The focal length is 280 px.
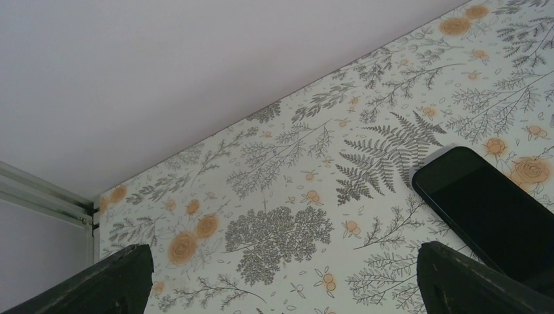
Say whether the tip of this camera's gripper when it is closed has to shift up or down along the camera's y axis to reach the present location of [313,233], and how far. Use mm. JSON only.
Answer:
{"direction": "down", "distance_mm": 53}

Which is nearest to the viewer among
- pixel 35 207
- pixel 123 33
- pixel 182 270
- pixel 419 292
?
pixel 419 292

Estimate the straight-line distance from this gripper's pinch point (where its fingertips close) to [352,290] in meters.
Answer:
0.222

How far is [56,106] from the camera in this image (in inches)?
13.07

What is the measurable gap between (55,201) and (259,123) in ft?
1.072

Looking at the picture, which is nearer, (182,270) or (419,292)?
(419,292)

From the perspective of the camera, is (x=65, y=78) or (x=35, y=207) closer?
(x=65, y=78)

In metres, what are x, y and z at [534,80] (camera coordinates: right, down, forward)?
(0.309, -0.092, 0.338)

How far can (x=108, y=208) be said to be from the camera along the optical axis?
0.429 m

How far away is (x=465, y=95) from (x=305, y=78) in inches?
8.60

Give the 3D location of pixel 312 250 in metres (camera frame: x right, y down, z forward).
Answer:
(0.038, 0.104, 0.311)

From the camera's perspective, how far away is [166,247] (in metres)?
0.366

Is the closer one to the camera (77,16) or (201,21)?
(77,16)

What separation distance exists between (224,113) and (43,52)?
0.726 feet

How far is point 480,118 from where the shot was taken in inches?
13.10

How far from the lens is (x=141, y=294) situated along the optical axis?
0.088 metres

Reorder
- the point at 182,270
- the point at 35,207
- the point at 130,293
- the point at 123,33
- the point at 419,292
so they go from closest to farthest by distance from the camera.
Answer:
the point at 130,293
the point at 419,292
the point at 123,33
the point at 182,270
the point at 35,207

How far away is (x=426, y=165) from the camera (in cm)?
32.3

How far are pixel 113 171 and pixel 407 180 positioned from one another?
0.422m

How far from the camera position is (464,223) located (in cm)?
27.2

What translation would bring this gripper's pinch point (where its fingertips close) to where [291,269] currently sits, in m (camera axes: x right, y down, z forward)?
(0.013, 0.089, 0.212)

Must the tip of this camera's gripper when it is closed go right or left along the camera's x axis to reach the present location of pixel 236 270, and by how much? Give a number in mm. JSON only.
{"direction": "left", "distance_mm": 50}

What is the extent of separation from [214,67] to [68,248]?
1.111 ft

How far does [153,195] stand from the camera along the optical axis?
1.365 ft

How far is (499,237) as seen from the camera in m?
0.259

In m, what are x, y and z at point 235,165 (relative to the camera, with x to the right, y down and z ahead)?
(-0.060, 0.014, 0.401)

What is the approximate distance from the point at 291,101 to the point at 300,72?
0.151 feet
